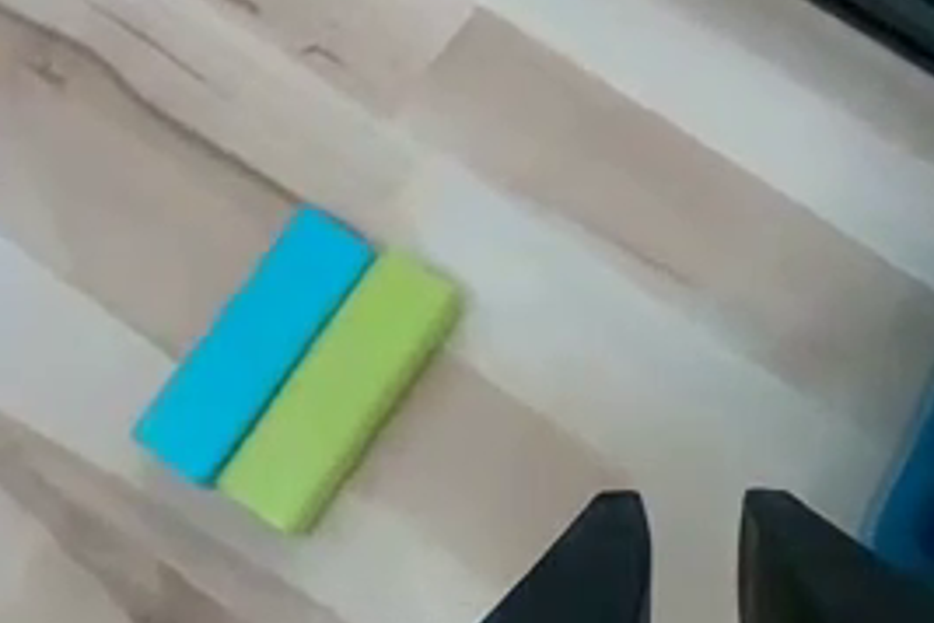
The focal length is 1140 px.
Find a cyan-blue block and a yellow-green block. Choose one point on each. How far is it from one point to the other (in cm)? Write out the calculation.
Cyan-blue block: pixel (229, 379), depth: about 29.4 cm
Yellow-green block: pixel (369, 358), depth: about 29.4 cm
Difference across the image: about 3.7 cm
Depth difference = 29.4 - 29.4 = 0.0 cm
Total distance = sqrt(difference across the image^2 + depth difference^2) = sqrt(3.7^2 + 0.0^2) = 3.7 cm
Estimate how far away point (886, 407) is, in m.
0.302
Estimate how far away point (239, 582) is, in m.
0.298
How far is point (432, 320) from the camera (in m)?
0.296
